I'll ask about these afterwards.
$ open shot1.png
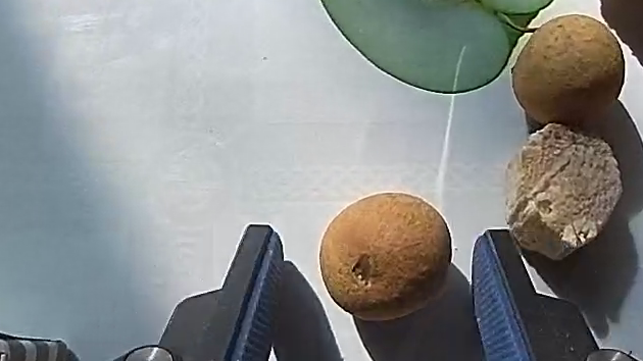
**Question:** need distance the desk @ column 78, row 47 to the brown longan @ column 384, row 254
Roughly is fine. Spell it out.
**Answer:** nine centimetres

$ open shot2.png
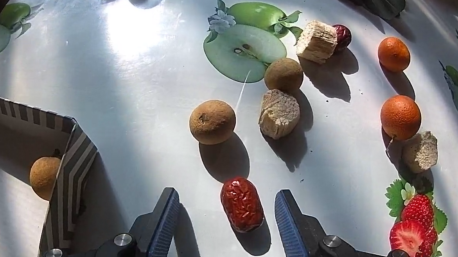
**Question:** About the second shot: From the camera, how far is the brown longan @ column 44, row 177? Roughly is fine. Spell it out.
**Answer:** ten centimetres

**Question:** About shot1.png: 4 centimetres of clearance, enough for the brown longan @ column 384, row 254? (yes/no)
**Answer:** yes

